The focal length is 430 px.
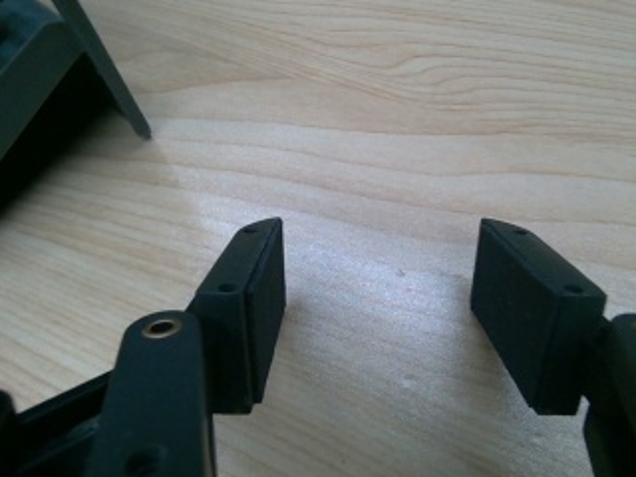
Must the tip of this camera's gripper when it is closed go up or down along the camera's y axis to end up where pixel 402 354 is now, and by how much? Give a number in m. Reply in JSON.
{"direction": "down", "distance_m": 0.019}

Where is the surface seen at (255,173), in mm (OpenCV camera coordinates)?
(-19, -20, 134)

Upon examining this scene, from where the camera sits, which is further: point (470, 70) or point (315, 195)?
point (470, 70)

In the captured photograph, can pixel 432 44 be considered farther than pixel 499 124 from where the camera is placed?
Yes

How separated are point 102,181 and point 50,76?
34 millimetres

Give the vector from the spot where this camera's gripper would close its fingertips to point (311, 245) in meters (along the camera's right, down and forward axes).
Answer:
(-0.018, -0.007, 0.008)

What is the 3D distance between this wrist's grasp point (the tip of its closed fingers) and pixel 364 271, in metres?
0.004

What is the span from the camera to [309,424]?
0.096 metres

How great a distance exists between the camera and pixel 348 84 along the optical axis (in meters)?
0.150

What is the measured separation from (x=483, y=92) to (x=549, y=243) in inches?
2.34

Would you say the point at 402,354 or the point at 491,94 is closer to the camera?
the point at 402,354

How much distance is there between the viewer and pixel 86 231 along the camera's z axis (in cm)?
12.9

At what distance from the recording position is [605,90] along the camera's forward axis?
139 millimetres

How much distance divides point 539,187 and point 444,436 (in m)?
0.075

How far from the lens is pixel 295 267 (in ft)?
0.381

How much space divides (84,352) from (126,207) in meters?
0.043

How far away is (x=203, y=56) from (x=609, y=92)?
144mm

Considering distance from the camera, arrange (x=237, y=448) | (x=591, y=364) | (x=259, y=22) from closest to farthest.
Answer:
(x=591, y=364) < (x=237, y=448) < (x=259, y=22)

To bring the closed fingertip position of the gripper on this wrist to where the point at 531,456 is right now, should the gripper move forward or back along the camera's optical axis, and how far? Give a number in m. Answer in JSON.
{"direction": "back", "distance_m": 0.023}

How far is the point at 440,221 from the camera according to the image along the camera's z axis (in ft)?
0.390

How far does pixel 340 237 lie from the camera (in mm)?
120

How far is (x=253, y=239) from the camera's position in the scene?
9.0 cm

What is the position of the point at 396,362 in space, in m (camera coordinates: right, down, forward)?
(0.019, 0.029, 0.101)

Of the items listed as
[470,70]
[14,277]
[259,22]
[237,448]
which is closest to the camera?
[237,448]

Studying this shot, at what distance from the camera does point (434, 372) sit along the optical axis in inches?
3.90

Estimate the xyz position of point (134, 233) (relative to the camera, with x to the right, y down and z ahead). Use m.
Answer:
(-0.052, -0.001, 0.127)

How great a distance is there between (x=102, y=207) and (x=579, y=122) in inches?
5.94
